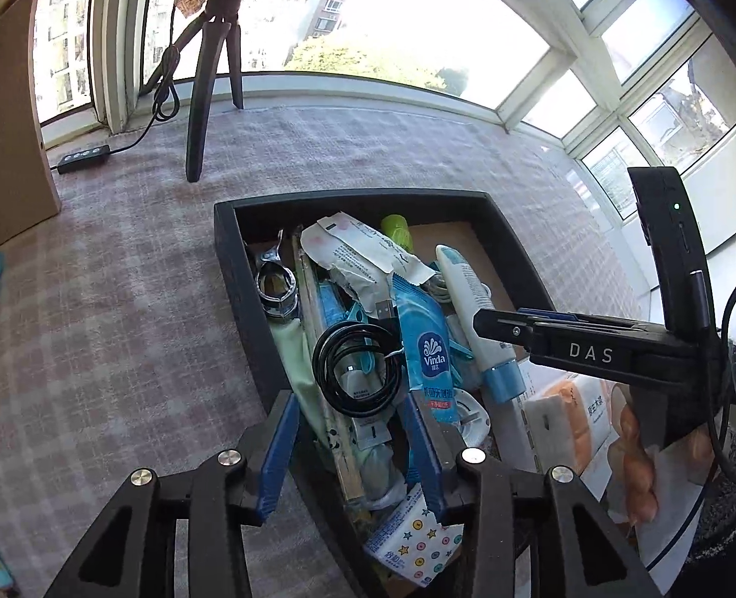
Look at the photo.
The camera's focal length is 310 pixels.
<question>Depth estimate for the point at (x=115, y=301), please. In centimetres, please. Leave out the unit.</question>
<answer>17.2</answer>
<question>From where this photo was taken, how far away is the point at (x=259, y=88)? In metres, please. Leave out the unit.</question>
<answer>0.345</answer>
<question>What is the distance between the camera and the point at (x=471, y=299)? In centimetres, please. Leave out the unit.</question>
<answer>22.3</answer>
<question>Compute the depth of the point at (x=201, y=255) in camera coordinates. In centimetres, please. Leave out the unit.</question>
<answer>21.7</answer>
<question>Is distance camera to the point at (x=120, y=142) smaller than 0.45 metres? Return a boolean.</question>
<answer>True</answer>
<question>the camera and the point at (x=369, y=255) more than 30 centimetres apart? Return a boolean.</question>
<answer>False</answer>
